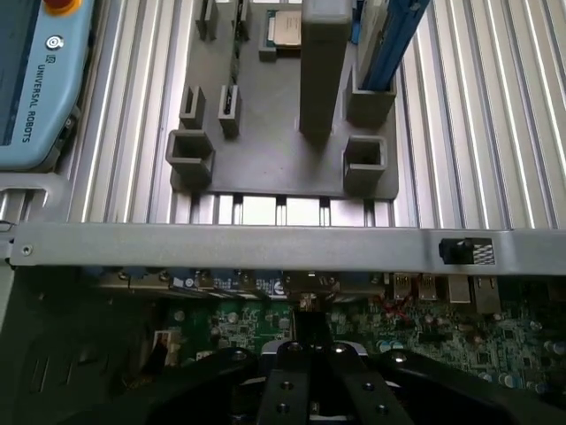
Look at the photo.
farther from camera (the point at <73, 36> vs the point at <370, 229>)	point at <73, 36>
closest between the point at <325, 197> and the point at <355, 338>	point at <355, 338>
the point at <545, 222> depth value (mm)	302
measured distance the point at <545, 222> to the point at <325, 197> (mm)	194
